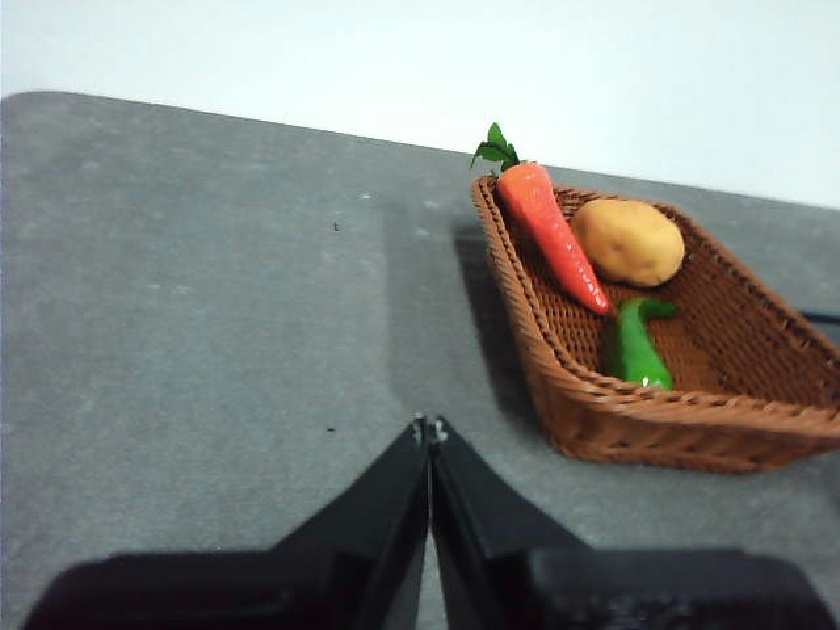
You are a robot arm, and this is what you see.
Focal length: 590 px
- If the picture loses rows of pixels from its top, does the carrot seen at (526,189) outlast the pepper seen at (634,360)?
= no
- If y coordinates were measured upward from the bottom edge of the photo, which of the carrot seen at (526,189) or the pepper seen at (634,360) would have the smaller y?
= the pepper
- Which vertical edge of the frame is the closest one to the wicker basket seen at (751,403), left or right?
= right
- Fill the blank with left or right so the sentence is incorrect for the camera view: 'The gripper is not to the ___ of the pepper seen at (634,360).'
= left
